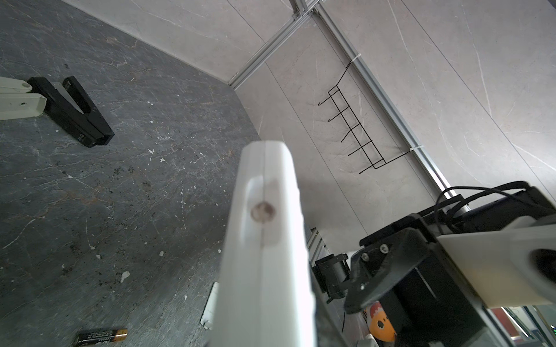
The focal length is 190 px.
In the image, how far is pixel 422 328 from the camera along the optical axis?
156 mm

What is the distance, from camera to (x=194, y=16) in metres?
0.58

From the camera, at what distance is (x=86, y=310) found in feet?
0.69

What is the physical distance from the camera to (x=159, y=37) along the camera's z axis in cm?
57.3

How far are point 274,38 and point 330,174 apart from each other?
592 millimetres

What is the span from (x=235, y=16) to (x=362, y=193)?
0.75 metres

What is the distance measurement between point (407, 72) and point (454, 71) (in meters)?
0.13

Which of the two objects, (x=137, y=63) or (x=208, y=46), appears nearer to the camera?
(x=137, y=63)

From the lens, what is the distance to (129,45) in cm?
47.7

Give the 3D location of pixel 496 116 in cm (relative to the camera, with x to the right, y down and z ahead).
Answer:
(68.0, -13.7, 60.4)

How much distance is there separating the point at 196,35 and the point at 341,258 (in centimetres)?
75.9

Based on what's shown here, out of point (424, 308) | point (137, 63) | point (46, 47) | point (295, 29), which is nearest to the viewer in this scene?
point (424, 308)

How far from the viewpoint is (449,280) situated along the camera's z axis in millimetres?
143

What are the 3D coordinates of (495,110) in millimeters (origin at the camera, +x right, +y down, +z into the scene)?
(677, -156, 604)

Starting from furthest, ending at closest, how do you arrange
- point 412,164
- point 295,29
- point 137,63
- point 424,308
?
point 295,29 > point 412,164 > point 137,63 > point 424,308

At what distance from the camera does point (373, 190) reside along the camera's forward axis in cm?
74.7

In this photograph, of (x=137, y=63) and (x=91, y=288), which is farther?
(x=137, y=63)

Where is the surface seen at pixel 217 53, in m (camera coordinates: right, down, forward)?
(-0.230, -0.398, 0.745)

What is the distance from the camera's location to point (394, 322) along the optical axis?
0.17 meters

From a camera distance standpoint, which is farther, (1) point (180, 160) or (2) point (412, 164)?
(2) point (412, 164)

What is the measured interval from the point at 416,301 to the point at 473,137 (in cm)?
71.9

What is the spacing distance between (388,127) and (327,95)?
0.26 meters

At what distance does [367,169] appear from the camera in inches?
29.59
